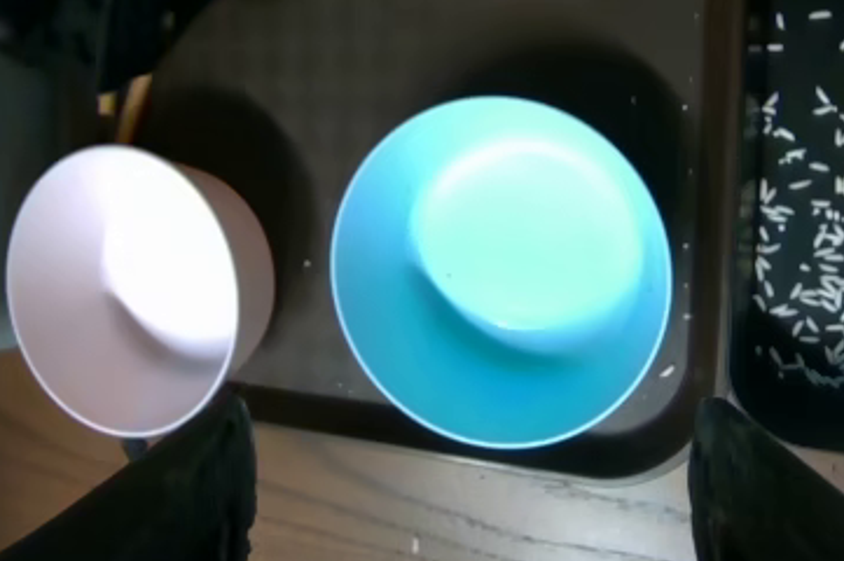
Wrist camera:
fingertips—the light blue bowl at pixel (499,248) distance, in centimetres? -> 20.5 centimetres
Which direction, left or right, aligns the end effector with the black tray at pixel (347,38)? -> Left
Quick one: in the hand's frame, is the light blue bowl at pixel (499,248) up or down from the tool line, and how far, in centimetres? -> 7.6 centimetres down
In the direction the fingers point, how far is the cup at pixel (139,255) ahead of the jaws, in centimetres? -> 23.9 centimetres
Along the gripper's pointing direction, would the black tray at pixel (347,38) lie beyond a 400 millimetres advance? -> Nope
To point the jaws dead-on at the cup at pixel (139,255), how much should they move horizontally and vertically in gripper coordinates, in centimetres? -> 15.5 centimetres left and 10.8 centimetres down
